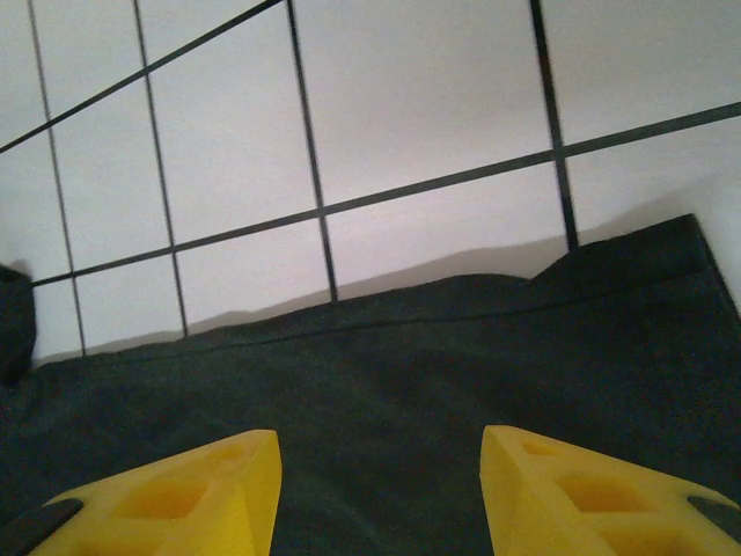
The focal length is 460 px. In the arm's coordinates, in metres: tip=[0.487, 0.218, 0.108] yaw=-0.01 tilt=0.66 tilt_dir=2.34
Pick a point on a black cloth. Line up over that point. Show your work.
Black cloth: pixel (608, 353)
Where the gripper would land: (489, 371)
Gap right in the image ≈ 0.039 m
Gap up in the image ≈ 0.009 m
Image right, in the arm's axes = (cos(yaw), sin(yaw)) = (cos(-0.01), sin(-0.01)) = (1.000, -0.010)
Image up, in the arm's axes = (-sin(yaw), cos(yaw)) = (0.010, 1.000)
Move = gap right * image right + gap up * image up = 0.039 * (1.000, -0.010) + 0.009 * (0.010, 1.000) = (0.039, 0.009) m
Target = tip + move = (0.487, 0.218) + (0.039, 0.009) = (0.526, 0.227) m
Distance to move = sqrt(0.039^2 + 0.009^2) = 0.040 m
Lined up to begin with (within 0.02 m)? 0.040 >= 0.02, so no
